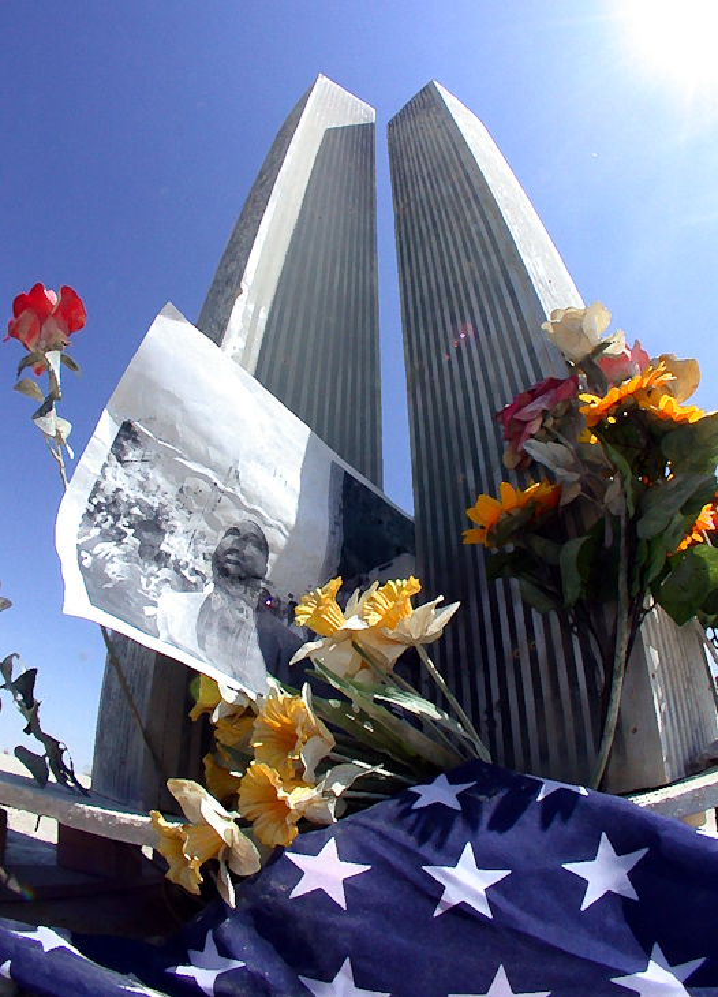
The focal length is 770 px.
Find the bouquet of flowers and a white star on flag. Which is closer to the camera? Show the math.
Bouquet of flowers: at (316, 736), depth ≈ 53.3 cm
White star on flag: at (659, 977), depth ≈ 41.4 cm
Compare the depths: 41.4 < 53.3
Answer: white star on flag
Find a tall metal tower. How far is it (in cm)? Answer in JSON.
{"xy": [290, 354], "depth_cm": 118.1}
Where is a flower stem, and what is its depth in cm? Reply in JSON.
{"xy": [616, 656], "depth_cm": 59.3}
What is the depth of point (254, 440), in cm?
81.4
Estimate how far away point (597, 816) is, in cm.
50.2
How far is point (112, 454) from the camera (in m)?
0.69
